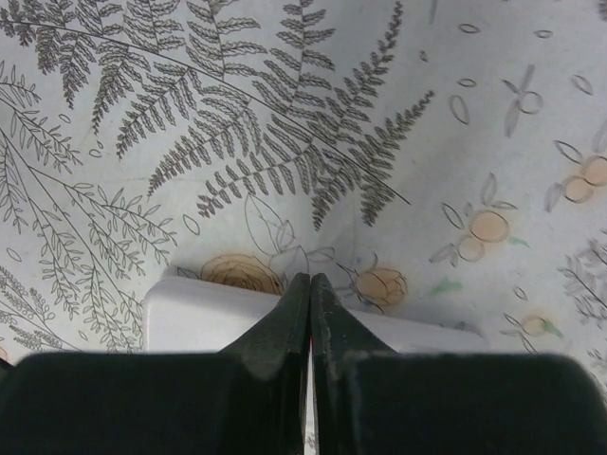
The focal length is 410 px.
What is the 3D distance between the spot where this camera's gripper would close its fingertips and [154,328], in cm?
6.6

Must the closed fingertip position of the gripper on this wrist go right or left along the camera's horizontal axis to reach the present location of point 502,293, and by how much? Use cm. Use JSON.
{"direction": "right", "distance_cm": 6.9}

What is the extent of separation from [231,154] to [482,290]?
0.341 feet

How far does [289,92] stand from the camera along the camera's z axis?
13.9 cm

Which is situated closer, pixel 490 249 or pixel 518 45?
pixel 518 45

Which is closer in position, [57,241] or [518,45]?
[518,45]

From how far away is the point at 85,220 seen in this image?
17.1 cm

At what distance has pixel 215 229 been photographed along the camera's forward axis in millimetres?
161

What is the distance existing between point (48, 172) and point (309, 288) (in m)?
0.118

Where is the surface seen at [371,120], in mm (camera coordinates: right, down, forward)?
(23, -36, 136)

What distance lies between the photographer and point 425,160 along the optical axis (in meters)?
0.137

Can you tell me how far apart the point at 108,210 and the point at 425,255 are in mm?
126

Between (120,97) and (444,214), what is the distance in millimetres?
124

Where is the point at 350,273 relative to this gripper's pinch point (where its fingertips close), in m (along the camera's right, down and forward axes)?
(0.015, -0.003, 0.007)

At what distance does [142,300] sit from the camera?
0.587ft

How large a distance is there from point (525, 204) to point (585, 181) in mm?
19

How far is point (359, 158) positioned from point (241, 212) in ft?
0.161

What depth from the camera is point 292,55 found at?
0.442 feet

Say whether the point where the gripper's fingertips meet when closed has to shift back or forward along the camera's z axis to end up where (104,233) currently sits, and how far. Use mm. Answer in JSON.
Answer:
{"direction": "forward", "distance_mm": 23}

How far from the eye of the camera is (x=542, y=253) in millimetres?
139

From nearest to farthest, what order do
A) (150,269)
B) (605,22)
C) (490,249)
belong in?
1. (605,22)
2. (490,249)
3. (150,269)

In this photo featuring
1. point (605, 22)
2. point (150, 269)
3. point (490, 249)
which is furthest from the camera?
point (150, 269)

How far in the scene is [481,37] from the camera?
0.401 feet

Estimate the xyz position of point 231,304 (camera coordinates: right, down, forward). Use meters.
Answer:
(-0.026, 0.029, 0.152)

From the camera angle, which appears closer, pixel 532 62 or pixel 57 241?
pixel 532 62

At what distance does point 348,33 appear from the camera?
0.424ft

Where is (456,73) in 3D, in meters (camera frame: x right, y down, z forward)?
(0.048, -0.048, 0.127)
